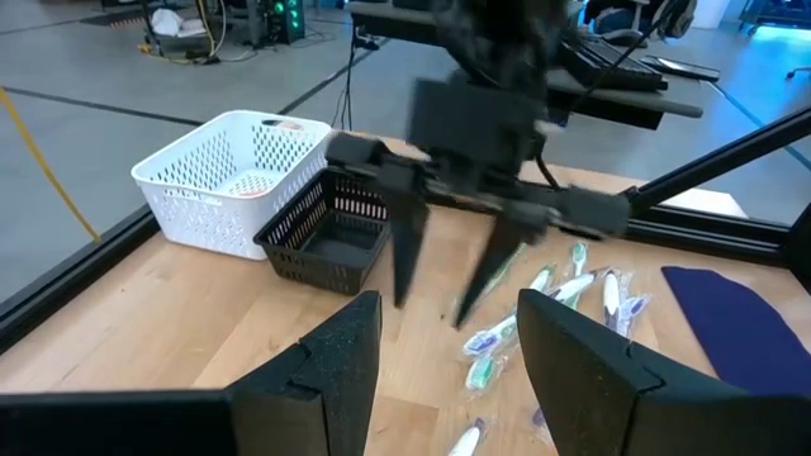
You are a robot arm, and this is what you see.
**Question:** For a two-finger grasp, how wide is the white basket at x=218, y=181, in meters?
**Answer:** 0.156 m

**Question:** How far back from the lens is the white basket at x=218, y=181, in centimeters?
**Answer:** 52.5 cm

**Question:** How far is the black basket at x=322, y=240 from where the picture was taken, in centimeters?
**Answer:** 46.7 cm

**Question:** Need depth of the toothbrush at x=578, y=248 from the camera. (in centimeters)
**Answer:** 47.2 cm

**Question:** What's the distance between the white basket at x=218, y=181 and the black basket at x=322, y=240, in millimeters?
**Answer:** 174 mm

